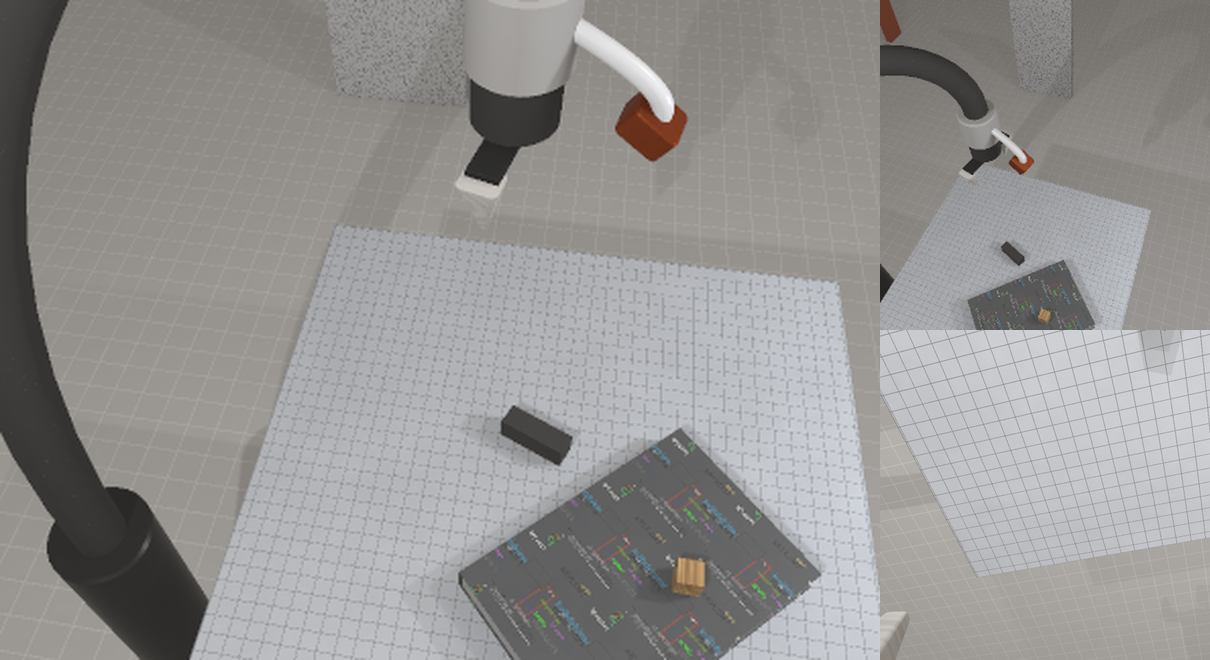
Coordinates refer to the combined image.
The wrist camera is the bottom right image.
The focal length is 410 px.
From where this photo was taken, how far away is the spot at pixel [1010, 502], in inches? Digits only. 16.6
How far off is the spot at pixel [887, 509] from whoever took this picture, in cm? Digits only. 122.5
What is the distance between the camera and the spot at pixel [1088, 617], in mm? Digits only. 1381
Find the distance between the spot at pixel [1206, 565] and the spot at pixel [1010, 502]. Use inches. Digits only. 38.1
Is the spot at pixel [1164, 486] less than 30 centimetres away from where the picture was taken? No.
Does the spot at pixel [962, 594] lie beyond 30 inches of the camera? Yes.
